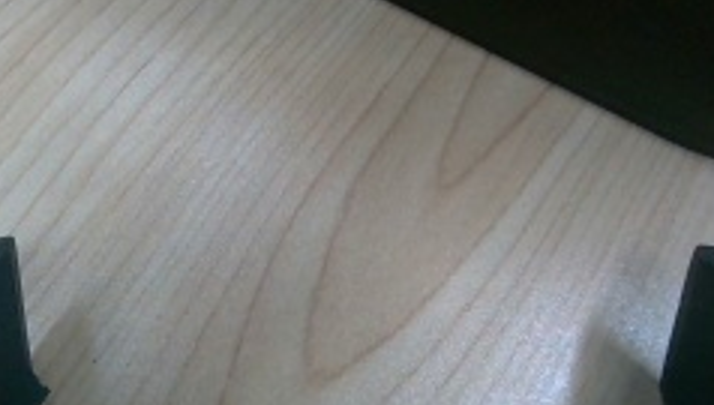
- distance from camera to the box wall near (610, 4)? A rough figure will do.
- Approximately 103 mm.
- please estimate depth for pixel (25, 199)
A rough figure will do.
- Approximately 103 mm.
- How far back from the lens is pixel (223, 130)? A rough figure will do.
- Approximately 112 mm.
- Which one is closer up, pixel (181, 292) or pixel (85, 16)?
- Pixel (181, 292).
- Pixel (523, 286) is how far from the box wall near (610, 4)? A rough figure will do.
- Approximately 44 mm.
